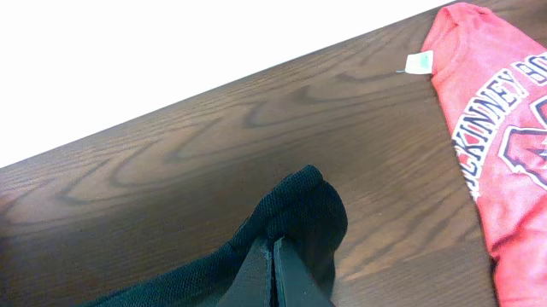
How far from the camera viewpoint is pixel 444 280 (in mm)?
314

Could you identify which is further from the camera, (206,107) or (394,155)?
(206,107)

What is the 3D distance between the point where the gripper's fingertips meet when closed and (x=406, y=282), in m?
0.298

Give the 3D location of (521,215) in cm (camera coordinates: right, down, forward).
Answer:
(29.1, 7.4, 31.9)

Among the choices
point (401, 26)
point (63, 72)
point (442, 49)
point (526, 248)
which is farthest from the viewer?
point (401, 26)

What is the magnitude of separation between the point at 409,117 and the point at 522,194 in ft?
0.520

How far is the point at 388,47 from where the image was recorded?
45.4 cm

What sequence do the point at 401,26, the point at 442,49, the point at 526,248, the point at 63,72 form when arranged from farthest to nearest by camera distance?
1. the point at 401,26
2. the point at 442,49
3. the point at 63,72
4. the point at 526,248

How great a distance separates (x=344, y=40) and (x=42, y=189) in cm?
57.3

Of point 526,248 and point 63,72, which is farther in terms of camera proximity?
point 63,72

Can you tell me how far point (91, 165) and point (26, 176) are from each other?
0.421ft

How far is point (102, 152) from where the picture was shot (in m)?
0.474

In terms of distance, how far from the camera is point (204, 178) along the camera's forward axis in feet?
1.376

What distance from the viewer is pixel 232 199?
0.398 meters

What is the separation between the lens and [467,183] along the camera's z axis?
0.349 metres

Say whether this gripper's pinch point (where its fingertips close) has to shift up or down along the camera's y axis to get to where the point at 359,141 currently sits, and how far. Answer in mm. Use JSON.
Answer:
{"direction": "up", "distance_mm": 49}

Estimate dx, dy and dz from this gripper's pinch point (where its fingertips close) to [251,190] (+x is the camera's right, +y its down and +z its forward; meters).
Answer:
(-0.028, 0.020, 0.304)

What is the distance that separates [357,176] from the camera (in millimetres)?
379

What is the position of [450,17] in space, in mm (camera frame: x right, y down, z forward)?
(284, -213, 434)

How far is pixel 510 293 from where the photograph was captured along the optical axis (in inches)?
11.39

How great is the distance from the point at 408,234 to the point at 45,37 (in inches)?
19.48

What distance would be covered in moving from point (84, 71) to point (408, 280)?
494mm

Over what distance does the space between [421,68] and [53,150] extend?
2.106 feet

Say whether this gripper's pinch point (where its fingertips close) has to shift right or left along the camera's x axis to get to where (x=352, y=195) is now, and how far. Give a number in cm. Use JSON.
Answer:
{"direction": "right", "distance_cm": 10.9}

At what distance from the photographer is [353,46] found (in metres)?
0.468

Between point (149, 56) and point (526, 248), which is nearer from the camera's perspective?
point (526, 248)

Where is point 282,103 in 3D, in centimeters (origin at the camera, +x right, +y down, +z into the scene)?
(1.8, -7.8, 44.7)
